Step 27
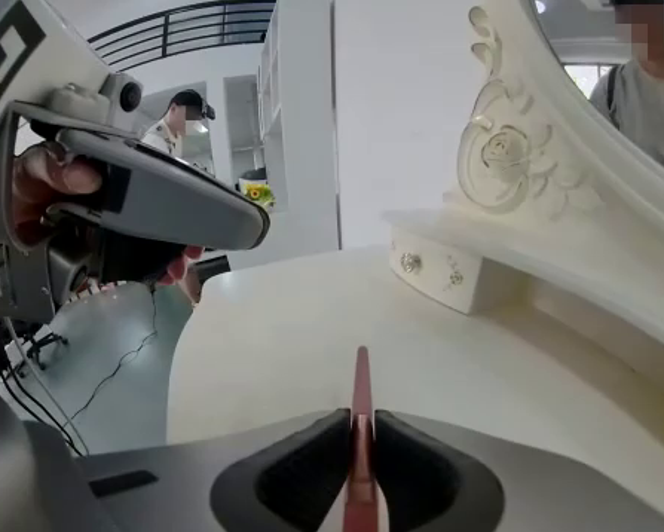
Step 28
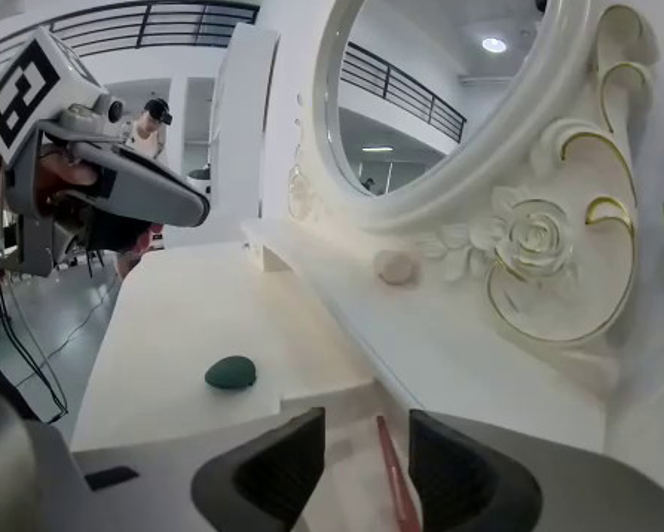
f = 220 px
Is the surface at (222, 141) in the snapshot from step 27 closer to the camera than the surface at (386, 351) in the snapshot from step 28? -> no
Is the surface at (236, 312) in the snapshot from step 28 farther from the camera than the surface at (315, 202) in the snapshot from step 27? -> no
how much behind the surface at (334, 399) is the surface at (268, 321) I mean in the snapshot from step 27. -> 10.5cm
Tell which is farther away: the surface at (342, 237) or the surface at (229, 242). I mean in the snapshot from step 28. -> the surface at (229, 242)
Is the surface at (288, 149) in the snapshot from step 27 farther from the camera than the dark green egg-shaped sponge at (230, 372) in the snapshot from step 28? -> yes
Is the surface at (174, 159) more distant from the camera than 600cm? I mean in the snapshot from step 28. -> no
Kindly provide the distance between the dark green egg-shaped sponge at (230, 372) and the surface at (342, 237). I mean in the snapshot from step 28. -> 29.0cm
